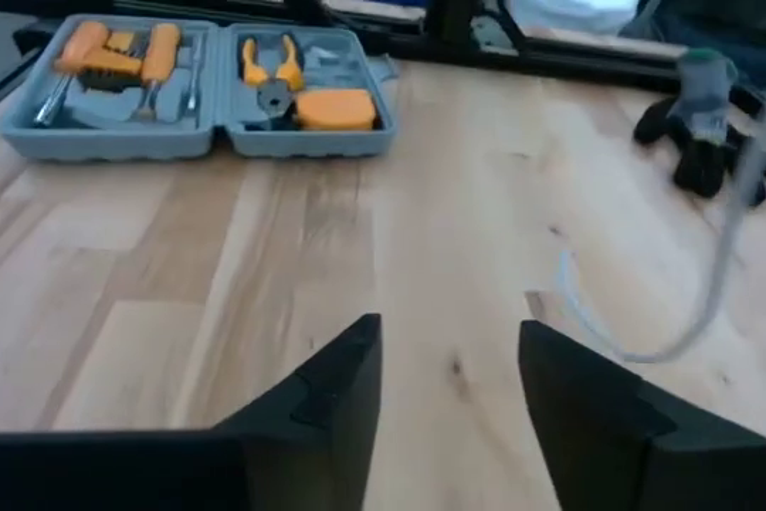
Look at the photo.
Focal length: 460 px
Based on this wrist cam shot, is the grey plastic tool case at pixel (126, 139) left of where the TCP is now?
yep

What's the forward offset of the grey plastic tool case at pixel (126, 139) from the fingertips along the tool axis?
198 millimetres

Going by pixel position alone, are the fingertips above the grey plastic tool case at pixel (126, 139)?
nope

